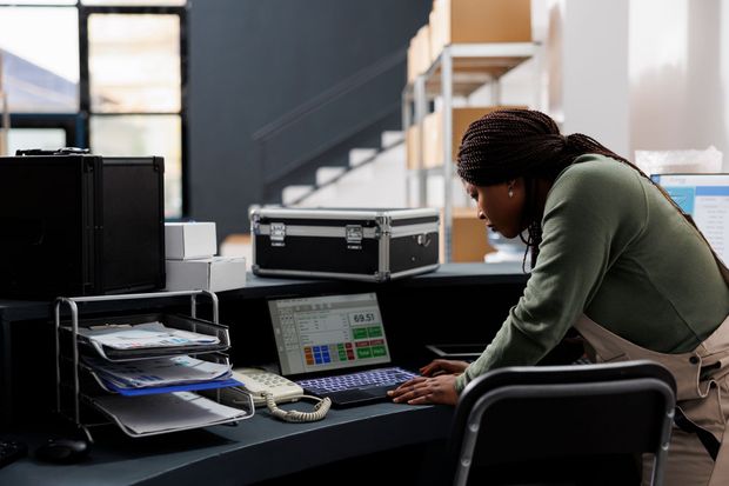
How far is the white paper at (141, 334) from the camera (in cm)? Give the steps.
Edges: (92, 342), (215, 335)
Physical size ~ 21.9 cm
Size in the image = sqrt((215 - 92)**2 + (342 - 335)**2) = 123 px
Focal length ~ 920 px
Distance from the camera = focal length * physical size / size in the image = 920 * 21.9 / 123 = 163.8 cm
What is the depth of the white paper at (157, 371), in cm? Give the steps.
Edges: (96, 373), (231, 369)
Physical size ~ 24.0 cm
Size in the image = sqrt((231 - 96)**2 + (373 - 369)**2) = 135 px
Distance from the camera = focal length * physical size / size in the image = 920 * 24.0 / 135 = 163.6 cm
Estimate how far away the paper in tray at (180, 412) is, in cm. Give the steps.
Edges: (112, 420), (252, 413)
Physical size ~ 25.4 cm
Size in the image = sqrt((252 - 112)**2 + (420 - 413)**2) = 140 px
Distance from the camera = focal length * physical size / size in the image = 920 * 25.4 / 140 = 166.9 cm
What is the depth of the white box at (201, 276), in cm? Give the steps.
Edges: (165, 274), (246, 274)
Physical size ~ 16.8 cm
Size in the image = 246 - 165 = 81 px
Distance from the camera = focal length * physical size / size in the image = 920 * 16.8 / 81 = 190.8 cm
